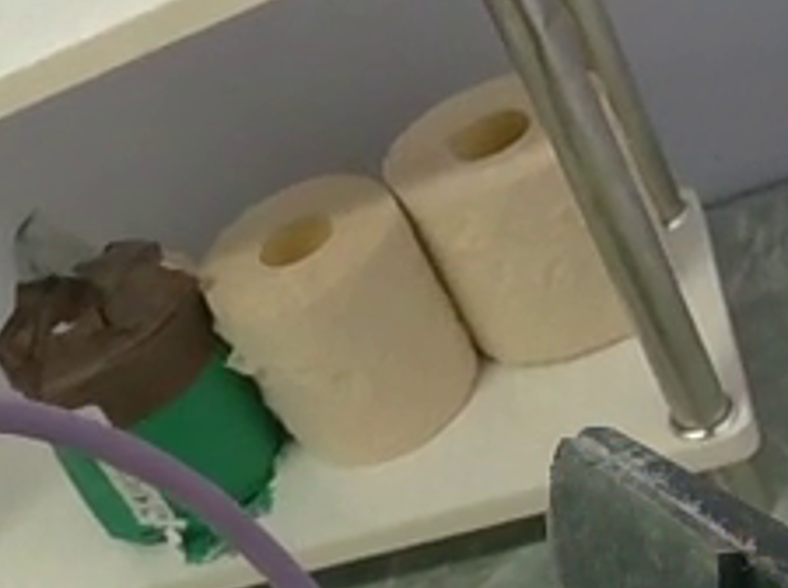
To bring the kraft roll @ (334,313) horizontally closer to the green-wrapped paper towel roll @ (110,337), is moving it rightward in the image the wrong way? Yes.
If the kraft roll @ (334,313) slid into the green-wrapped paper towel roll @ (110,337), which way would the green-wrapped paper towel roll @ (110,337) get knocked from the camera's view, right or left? Left.
